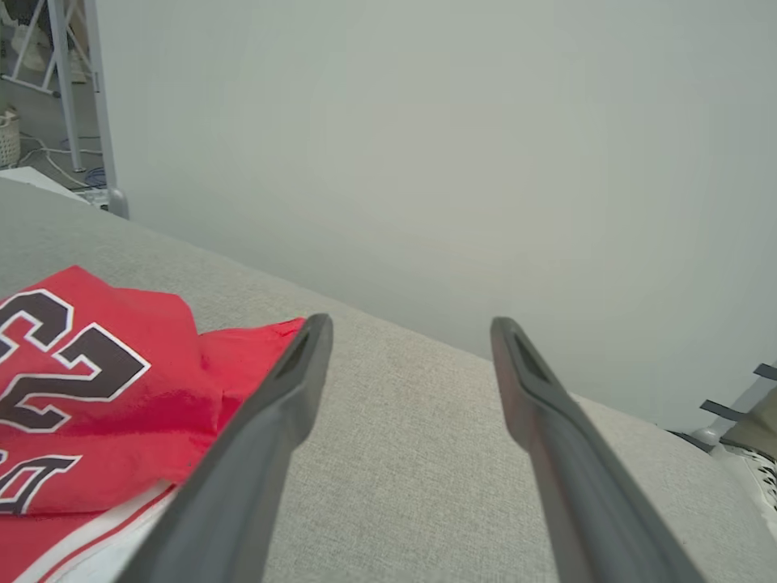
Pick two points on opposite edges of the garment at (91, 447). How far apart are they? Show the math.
True span ≈ 16.5 cm
Endpoints: (91, 274), (91, 555)
Span in pixels = 555 - 274 = 281 px
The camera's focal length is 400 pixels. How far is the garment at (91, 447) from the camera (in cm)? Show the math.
Distance = focal length · true span / span in pixels = 400 · 16.5 / 281 = 23.5 cm
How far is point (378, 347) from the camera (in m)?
0.42
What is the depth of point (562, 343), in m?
0.65
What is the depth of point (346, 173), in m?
0.62
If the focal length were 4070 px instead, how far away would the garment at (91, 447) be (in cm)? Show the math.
Distance = focal length · true span / span in pixels = 4070 · 16.5 / 281 = 239.0 cm
